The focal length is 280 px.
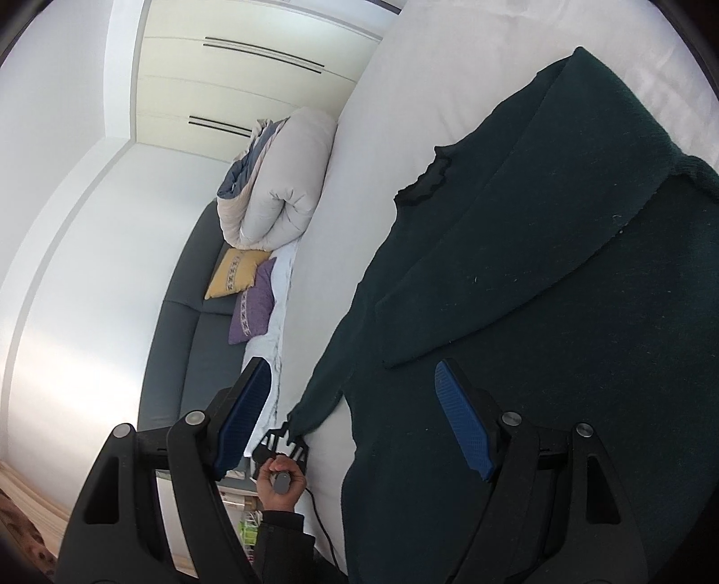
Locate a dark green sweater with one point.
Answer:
(562, 292)

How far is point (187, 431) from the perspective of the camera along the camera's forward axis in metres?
0.064

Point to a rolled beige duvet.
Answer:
(288,189)

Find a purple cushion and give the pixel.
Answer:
(254, 306)

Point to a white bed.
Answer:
[360, 202]

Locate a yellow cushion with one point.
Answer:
(234, 279)

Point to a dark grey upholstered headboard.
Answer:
(189, 324)

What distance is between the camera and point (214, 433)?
0.067 metres
